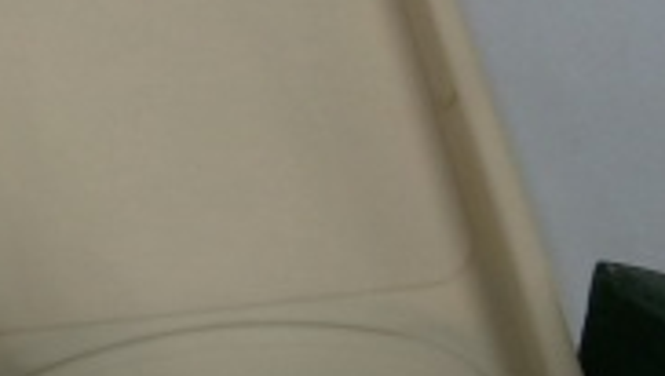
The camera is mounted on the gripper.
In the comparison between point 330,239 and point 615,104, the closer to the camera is point 330,239.
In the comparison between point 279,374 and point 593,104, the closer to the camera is point 279,374.
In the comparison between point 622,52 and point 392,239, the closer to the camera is point 392,239.
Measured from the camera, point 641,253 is 11.9 cm away.
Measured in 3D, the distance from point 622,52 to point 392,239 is 5.6 cm.
